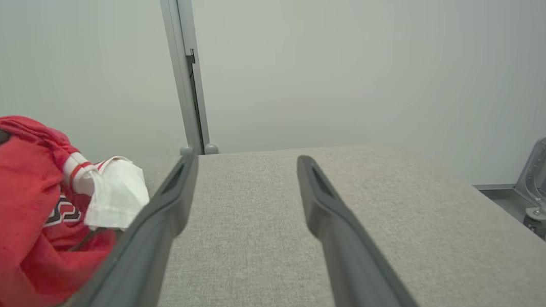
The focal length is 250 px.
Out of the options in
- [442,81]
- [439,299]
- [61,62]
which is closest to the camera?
[439,299]

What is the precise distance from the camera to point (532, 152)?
789mm

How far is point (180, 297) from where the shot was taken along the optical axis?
190mm

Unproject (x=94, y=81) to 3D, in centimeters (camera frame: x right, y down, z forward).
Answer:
(-44.8, -18.0, 58.3)

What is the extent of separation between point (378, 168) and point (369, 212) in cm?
10.6

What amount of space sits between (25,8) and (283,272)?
767 millimetres

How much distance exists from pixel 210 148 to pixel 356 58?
0.443 metres

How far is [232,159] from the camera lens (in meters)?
0.405

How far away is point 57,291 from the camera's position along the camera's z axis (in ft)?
0.543

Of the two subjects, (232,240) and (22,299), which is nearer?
(22,299)

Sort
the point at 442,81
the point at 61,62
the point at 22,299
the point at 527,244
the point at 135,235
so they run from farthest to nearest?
the point at 442,81 → the point at 61,62 → the point at 527,244 → the point at 22,299 → the point at 135,235

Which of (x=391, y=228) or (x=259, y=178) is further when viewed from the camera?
(x=259, y=178)

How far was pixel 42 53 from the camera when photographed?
0.539 m

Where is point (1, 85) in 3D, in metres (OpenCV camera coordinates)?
(-0.702, -0.178, 0.560)

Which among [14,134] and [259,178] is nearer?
[14,134]

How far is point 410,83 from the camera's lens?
65.7cm

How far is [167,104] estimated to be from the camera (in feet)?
2.068

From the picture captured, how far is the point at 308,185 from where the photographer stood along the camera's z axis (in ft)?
0.302

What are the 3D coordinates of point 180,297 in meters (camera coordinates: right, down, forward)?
(-0.072, 0.113, 0.190)

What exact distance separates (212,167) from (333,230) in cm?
31.8

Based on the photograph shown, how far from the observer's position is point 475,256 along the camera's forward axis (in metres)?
0.235

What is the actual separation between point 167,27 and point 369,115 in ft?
1.818

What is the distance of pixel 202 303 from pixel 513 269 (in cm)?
26.4
